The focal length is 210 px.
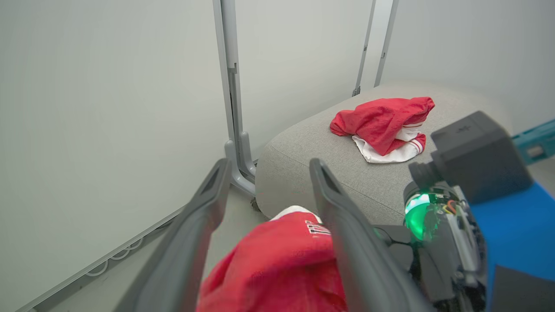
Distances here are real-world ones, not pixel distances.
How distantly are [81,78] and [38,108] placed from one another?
0.094 metres

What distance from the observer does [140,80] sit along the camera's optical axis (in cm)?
50.1

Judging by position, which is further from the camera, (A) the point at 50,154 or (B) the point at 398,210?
(A) the point at 50,154

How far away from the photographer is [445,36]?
1.069 meters

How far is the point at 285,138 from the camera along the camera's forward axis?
58.6 cm

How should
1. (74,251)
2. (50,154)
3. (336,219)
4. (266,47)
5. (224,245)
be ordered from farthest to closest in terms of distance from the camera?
1. (266,47)
2. (224,245)
3. (74,251)
4. (50,154)
5. (336,219)

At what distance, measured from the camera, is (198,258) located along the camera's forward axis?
0.216 ft

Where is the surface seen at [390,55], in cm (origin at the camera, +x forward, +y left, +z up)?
(132.6, -72.7, 59.1)

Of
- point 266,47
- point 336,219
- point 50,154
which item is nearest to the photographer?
point 336,219

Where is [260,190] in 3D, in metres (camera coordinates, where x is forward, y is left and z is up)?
(0.616, 0.044, -0.121)

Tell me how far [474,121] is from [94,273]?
2.910 ft

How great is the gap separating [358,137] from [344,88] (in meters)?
1.002

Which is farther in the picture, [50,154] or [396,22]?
[396,22]

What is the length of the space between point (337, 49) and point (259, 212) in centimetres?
95.1

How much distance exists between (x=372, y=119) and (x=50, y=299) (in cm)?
96.5

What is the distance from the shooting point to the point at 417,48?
3.905ft

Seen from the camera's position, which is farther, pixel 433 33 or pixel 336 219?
pixel 433 33

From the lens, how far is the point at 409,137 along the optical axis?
452 mm

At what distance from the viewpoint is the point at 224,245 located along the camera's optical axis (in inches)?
26.94

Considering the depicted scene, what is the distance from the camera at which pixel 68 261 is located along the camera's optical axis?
1.651 ft

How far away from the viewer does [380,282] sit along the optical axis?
4.8 centimetres

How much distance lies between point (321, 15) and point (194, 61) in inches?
26.43

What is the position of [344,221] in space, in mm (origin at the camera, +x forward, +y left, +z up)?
(63, -21, -22)
